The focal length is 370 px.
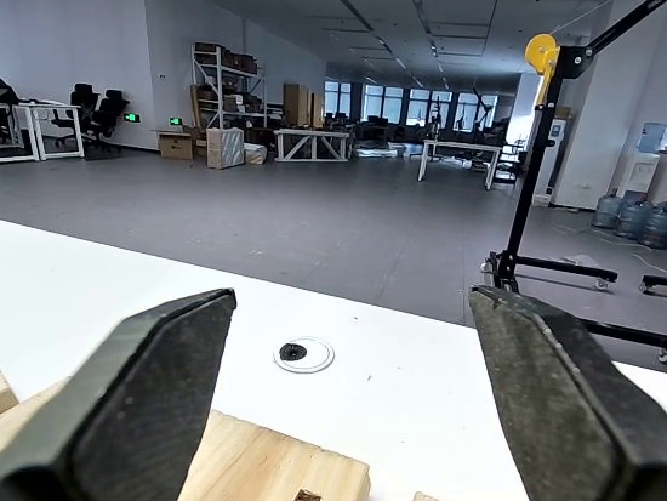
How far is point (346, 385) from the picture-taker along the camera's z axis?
31.8cm

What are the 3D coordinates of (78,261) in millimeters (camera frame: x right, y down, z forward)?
(-357, 16, 523)

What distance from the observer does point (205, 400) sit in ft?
0.269

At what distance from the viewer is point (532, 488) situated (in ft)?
0.216

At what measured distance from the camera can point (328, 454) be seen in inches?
8.59

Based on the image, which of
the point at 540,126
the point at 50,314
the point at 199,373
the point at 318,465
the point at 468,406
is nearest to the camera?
the point at 199,373

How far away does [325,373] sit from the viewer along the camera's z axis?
0.331 meters

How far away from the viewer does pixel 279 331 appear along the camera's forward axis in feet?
1.278

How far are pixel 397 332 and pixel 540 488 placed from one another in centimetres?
34.5

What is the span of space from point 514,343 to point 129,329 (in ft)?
0.245

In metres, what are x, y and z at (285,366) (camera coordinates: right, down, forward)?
(-0.044, 0.108, 0.335)

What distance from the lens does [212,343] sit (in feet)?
0.286

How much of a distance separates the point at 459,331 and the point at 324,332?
155mm

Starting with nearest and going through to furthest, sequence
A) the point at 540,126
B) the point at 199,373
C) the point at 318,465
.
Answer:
the point at 199,373 < the point at 318,465 < the point at 540,126

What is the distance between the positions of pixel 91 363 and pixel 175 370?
1.5 centimetres

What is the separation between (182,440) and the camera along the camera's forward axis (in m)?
0.072

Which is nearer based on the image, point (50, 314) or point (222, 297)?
point (222, 297)

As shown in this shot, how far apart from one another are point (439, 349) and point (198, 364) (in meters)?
0.339

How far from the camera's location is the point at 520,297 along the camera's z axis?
81 mm

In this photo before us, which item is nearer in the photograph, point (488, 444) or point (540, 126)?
point (488, 444)

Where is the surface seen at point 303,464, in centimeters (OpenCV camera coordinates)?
(-1.8, 12.7, 21.0)

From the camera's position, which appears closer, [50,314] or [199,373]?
[199,373]

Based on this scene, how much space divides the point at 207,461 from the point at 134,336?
0.603 ft
